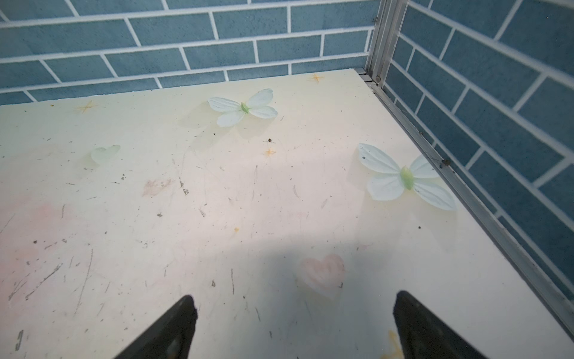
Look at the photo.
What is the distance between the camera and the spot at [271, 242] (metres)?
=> The spot at [271, 242] sits about 0.181 metres away.
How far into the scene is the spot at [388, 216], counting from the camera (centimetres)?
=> The camera is 19.5 centimetres from the spot at [388, 216].
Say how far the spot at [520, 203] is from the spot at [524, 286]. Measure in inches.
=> Roughly 4.1 inches.
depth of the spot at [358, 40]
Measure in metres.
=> That's 0.389 metres.
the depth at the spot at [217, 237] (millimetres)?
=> About 185 millimetres from the camera.
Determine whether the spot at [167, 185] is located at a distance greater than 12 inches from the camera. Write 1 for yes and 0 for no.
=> 0
